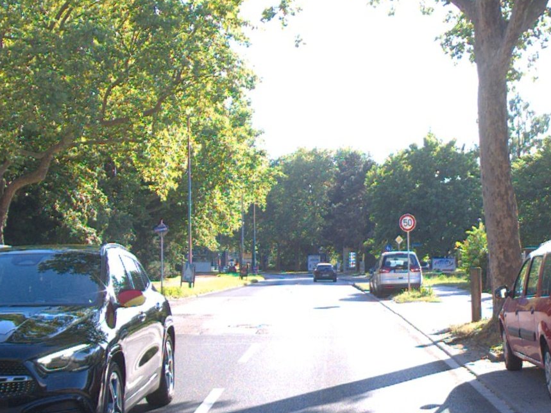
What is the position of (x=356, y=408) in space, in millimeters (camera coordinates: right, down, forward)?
(795, 1899, 10111)

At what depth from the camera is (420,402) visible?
1046cm

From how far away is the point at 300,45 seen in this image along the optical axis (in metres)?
21.3

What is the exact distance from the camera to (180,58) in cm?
4244

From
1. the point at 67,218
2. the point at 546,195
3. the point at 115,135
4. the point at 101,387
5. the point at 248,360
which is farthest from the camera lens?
the point at 546,195

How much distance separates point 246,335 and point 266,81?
2712cm

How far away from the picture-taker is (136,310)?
9.01 m

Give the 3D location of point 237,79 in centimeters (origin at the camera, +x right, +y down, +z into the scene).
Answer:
(-153, -492, 4283)

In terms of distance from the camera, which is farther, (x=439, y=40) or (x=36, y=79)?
(x=36, y=79)

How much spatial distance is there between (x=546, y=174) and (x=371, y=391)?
195 feet

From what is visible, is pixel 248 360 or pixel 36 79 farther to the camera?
pixel 36 79

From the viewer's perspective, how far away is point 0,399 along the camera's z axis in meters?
7.57

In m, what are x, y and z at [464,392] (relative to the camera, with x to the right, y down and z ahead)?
(2.10, 1.96, 11.31)

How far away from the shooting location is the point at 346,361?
573 inches

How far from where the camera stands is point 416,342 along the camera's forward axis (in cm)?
1765

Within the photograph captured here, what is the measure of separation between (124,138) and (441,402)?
127ft

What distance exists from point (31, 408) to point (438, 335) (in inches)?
489

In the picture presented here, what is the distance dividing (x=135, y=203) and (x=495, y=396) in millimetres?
61124

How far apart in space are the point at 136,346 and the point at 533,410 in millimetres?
3833

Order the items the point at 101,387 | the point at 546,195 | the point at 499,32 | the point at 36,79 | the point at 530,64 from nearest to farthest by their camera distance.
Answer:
the point at 101,387
the point at 499,32
the point at 530,64
the point at 36,79
the point at 546,195

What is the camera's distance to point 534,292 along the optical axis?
11747 mm

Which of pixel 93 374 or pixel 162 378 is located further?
pixel 162 378

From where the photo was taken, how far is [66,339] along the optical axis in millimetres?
7812
